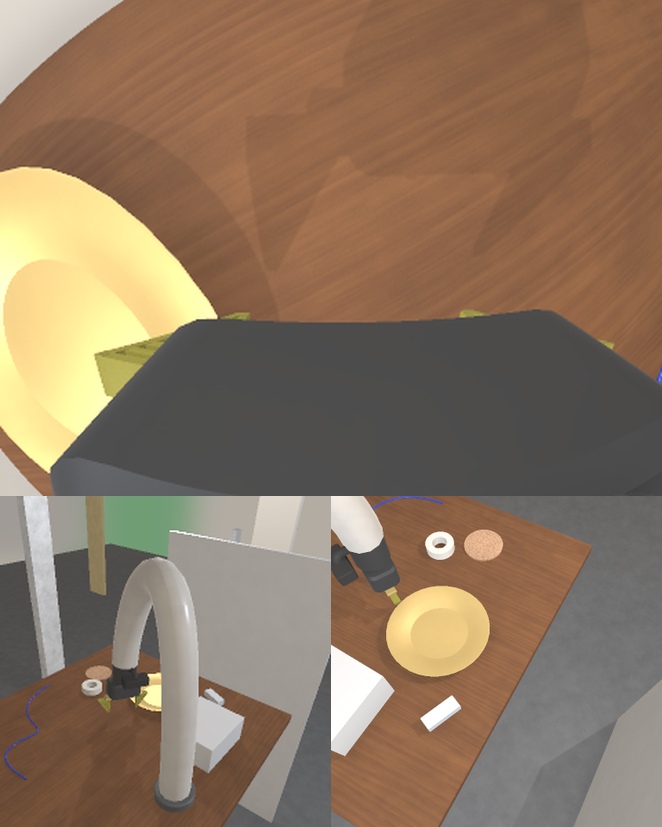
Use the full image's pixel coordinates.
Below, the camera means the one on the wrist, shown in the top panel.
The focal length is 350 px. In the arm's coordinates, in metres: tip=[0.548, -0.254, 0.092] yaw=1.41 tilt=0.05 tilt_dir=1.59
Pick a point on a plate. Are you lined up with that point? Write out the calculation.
Plate: pixel (54, 300)
Spot straight below the gripper: (351, 303)
Gap right in the image ≈ -0.140 m
Gap up in the image ≈ -0.005 m
Image right, in the arm's axes = (cos(yaw), sin(yaw)) = (cos(1.41), sin(1.41)) = (0.160, 0.987)
Image up, in the arm's axes = (-sin(yaw), cos(yaw)) = (-0.987, 0.160)
Move = gap right × image right + gap up × image up = -0.140 × (0.160, 0.987) + (-0.005) × (-0.987, 0.160) = (-0.017, -0.139) m
Target = tip + move = (0.548, -0.254) + (-0.017, -0.139) = (0.531, -0.393) m
Distance to move = √((-0.017)² + (-0.139)²) = 0.140 m
Lined up (within 0.02 m)? 0.140 ≥ 0.02, so no
